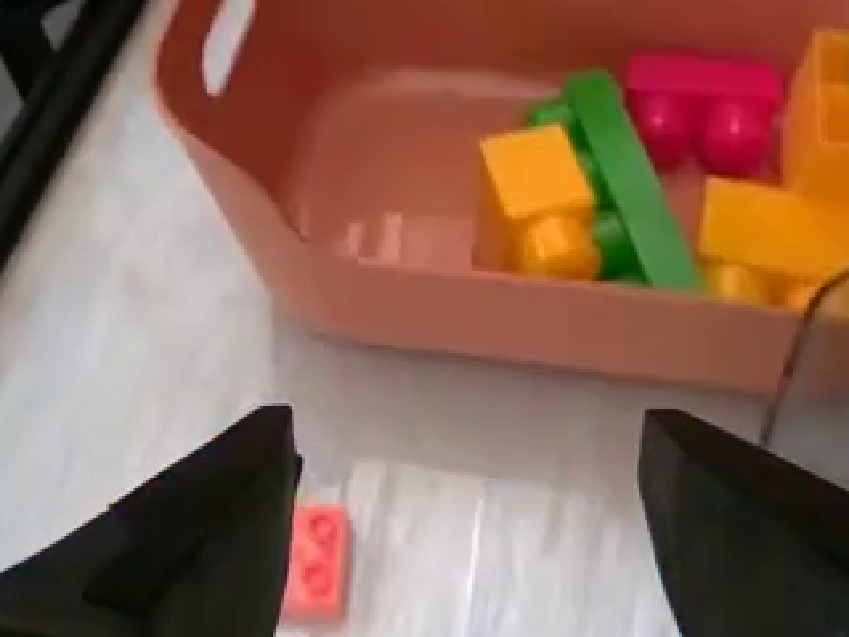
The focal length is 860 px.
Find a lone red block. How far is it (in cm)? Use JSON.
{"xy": [317, 569], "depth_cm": 27.9}
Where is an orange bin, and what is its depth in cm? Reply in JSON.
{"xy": [386, 274], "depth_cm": 28.5}
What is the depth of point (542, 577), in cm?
28.9
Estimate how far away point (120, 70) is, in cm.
44.4
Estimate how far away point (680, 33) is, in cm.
38.9
